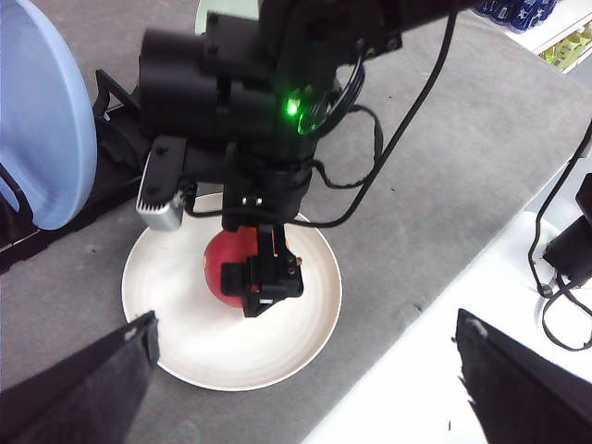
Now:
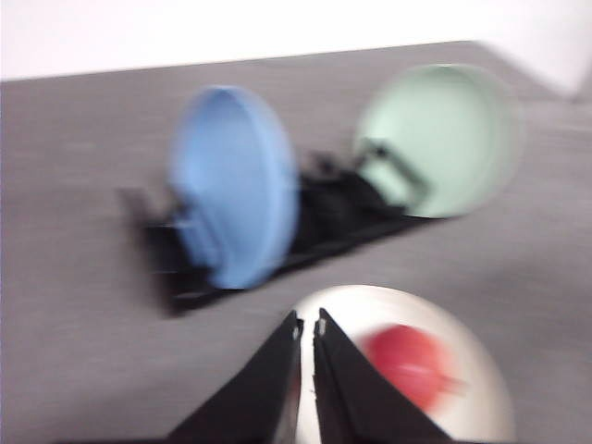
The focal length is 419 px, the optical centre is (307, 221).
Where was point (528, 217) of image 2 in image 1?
[372, 99]
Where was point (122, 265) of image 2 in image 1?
out of view
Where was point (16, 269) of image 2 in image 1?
out of view
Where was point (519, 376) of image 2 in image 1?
[372, 245]
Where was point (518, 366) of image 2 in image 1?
[371, 237]
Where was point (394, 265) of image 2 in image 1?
hidden
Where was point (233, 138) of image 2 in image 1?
[14, 49]
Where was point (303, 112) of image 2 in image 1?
[122, 13]
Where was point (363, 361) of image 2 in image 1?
on the gripper
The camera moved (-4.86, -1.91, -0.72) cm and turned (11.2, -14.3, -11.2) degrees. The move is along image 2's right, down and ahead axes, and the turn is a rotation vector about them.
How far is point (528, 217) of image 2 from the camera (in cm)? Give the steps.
Same point in image 1: (372, 99)
Lens distortion: small
Corrected for the turn = (372, 99) rotated by (-11.2, 14.3, 11.2) degrees = (497, 204)
Disparity in x = 497 - 528 = -31 px
Pixels from centre = 497 - 307 = 190 px
Depth = (focal length × move right - pixels from centre × move ahead) / disparity = (419 × (-4.86) - 190 × (-0.72)) / (-31) = (-2036.34 - (-136.8)) / (-31) = -1899.54 / (-31) = 61.3 cm
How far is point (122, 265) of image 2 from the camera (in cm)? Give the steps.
Same point in image 1: out of view, so can't triangulate
Depth by eye ≈ 47.0 cm
